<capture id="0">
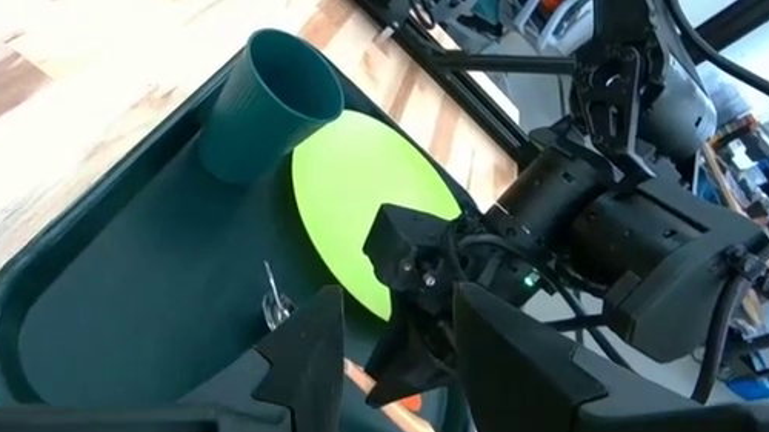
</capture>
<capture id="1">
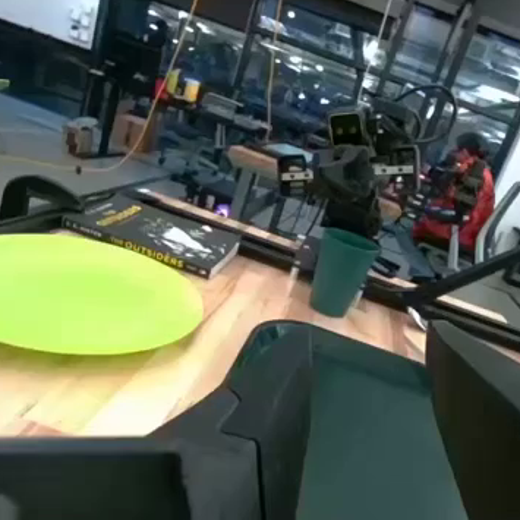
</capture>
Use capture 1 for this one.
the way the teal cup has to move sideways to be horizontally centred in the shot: left.
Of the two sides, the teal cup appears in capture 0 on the left.
